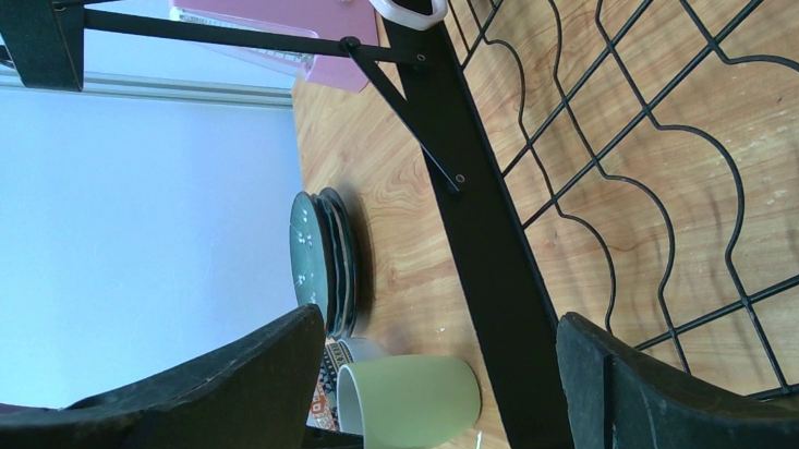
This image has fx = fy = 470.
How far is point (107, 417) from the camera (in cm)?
6.0
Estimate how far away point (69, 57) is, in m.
0.180
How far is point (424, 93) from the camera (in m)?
0.297
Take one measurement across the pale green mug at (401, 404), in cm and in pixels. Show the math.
Physical span ≈ 12.0 cm
Opposite edges: (337, 412), (479, 396)
Span in pixels = √((479 − 337)² + (412 − 396)²) = 143 px
